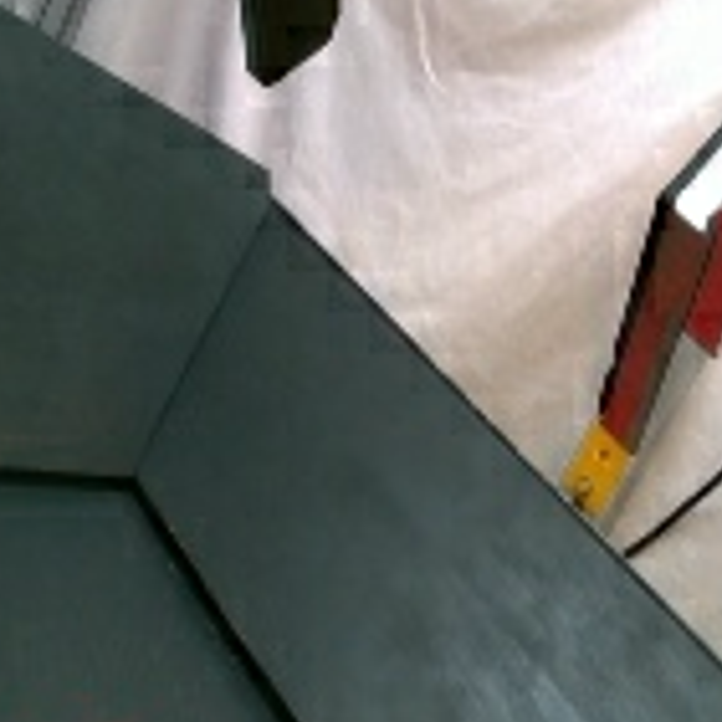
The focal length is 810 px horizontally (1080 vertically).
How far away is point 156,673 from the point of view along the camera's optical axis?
418mm

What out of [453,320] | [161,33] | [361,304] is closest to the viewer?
[361,304]

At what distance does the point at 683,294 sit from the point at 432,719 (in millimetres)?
364

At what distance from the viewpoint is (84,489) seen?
50.3 centimetres

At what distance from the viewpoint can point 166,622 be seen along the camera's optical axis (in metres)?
0.455

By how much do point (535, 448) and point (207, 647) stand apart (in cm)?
28.6

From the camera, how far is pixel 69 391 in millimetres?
489

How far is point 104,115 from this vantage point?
0.530 metres

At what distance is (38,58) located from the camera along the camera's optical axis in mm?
491

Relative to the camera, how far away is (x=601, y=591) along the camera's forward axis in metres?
0.481

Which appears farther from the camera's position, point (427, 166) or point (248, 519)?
point (427, 166)

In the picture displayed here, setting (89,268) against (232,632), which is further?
(89,268)

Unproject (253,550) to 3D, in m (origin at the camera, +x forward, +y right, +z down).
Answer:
(0.498, -0.066, 0.088)

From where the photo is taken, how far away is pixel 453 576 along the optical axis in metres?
0.487

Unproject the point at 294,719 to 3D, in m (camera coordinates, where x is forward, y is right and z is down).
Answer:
(0.444, -0.036, 0.149)

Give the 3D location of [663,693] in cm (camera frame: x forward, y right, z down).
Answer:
(44.8, 17.2, 14.2)

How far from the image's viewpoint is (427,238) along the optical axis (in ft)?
2.298

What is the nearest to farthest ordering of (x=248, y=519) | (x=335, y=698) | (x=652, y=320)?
(x=652, y=320)
(x=335, y=698)
(x=248, y=519)

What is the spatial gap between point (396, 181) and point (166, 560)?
1.155 ft

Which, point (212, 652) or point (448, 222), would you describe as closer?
point (212, 652)

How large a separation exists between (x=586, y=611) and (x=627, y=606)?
0.025 m

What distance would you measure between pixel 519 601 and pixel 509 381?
188 mm

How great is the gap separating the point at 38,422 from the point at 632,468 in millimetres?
397
